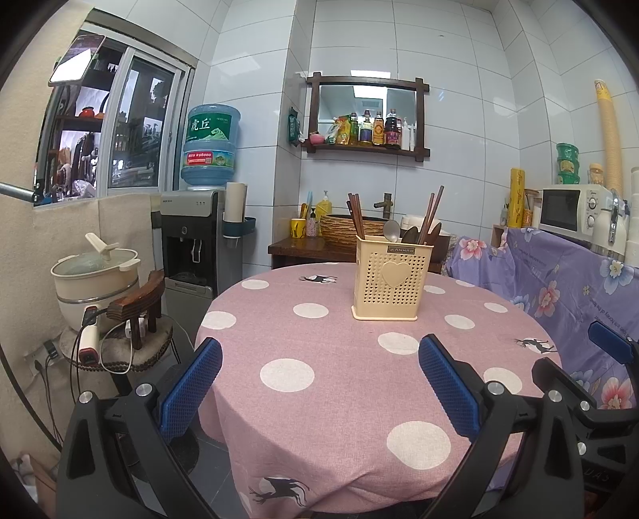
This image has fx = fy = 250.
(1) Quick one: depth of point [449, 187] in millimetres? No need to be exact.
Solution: The distance from the camera to point [449, 187] is 1312mm.
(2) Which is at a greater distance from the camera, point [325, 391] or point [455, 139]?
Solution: Between point [325, 391] and point [455, 139], the greater distance from the camera belongs to point [455, 139].
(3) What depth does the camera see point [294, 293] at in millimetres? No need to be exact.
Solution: In this image, the depth of point [294, 293] is roughly 584mm.
